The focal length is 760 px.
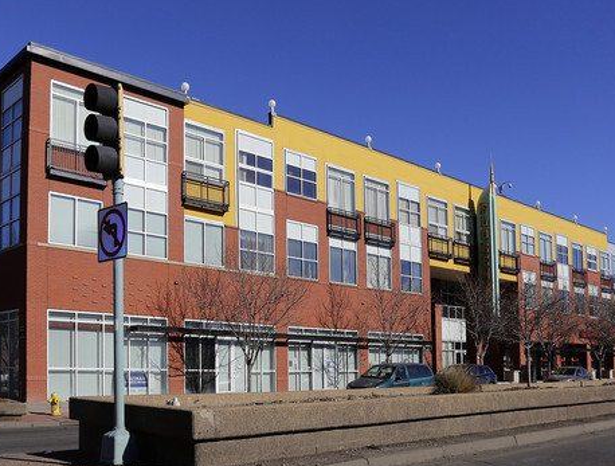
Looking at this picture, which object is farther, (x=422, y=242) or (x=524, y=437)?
(x=422, y=242)

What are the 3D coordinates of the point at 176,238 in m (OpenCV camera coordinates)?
(-5.77, 0.23, 33.49)

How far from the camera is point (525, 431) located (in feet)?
44.9

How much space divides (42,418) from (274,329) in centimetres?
1485

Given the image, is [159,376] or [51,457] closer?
[51,457]

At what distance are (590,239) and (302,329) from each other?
143ft

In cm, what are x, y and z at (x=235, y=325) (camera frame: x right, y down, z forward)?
(-325, 418, 3439)

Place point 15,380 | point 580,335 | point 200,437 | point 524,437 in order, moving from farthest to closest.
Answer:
point 580,335, point 15,380, point 524,437, point 200,437

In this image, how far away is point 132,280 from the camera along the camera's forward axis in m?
31.4

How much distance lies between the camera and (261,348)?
34.7 meters

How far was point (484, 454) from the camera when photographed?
11707 millimetres

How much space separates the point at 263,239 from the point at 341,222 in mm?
6521

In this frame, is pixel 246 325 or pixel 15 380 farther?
pixel 246 325

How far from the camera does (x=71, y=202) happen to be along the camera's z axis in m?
30.1

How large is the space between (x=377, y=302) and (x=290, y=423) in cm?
3488

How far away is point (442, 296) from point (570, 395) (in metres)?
39.5

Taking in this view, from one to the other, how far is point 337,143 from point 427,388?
2691 cm

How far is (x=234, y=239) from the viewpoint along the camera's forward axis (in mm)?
36141

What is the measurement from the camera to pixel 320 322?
40518 millimetres

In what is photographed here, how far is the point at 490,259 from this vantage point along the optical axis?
5317cm

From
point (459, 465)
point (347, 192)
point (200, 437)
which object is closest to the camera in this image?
point (200, 437)

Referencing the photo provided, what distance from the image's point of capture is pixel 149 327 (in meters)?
31.2

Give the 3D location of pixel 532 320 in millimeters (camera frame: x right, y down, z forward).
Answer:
(15056, 5839, 50917)
